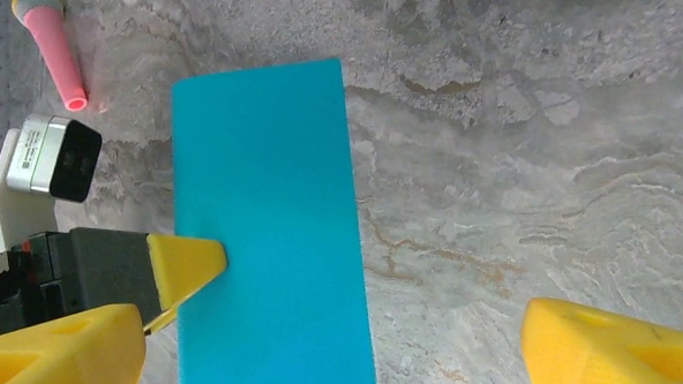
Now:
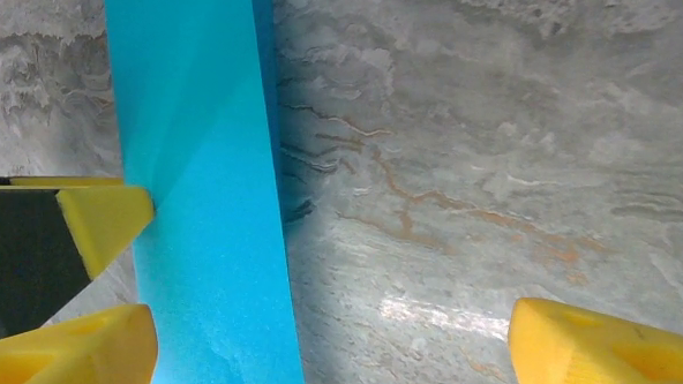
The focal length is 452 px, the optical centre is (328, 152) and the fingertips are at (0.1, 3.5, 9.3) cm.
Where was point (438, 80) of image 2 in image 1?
[404, 159]
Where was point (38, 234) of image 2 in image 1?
[129, 267]
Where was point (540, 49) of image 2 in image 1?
[464, 135]
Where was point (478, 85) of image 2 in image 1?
[429, 162]
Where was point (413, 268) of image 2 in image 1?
[398, 299]
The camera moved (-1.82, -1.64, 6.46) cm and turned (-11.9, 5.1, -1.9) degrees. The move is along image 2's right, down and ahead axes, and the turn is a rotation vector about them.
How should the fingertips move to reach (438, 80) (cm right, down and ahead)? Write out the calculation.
Same point in image 1: (404, 159)
Lens distortion: small
Corrected for the turn = (404, 159) rotated by (11.9, -5.1, 1.9) degrees = (365, 66)
Disparity in x = 365 - 438 = -73 px
Pixels from centre = 365 - 328 = 37 px
Depth = (focal length × move right - pixels from centre × move ahead) / disparity = (452 × (-1.82) - 37 × 6.46) / (-73) = (-822.64 - 239.02) / (-73) = -1061.66 / (-73) = 14.5 cm
Right of the camera = (x - centre x) × depth / focal length = (438 - 328) × 14.5 / 452 = 3.5 cm
Down from the camera = (y - centre y) × depth / focal length = (80 - 152) × 14.5 / 452 = -2.3 cm
From the fingertips = (right, down, depth) - fingertips = (3.5, -2.3, 14.5) - (0.1, 3.5, 9.3) = (3.4, -5.8, 5.2) cm
Between the fingers? no
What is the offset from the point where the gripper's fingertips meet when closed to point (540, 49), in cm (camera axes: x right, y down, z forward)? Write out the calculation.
Same point in image 1: (464, 135)
Lens distortion: small
Corrected for the turn = (464, 135) rotated by (11.9, -5.1, 1.9) degrees = (426, 44)
Disparity in x = 426 - 540 = -114 px
Pixels from centre = 426 - 328 = 98 px
Depth = (focal length × move right - pixels from centre × move ahead) / disparity = (452 × (-1.82) - 98 × 6.46) / (-114) = (-822.64 - 633.08) / (-114) = -1455.72 / (-114) = 12.8 cm
Right of the camera = (x - centre x) × depth / focal length = (540 - 328) × 12.8 / 452 = 6.0 cm
Down from the camera = (y - centre y) × depth / focal length = (49 - 152) × 12.8 / 452 = -2.9 cm
From the fingertips = (right, down, depth) - fingertips = (6.0, -2.9, 12.8) - (0.1, 3.5, 9.3) = (5.9, -6.4, 3.5) cm
Between the fingers? no
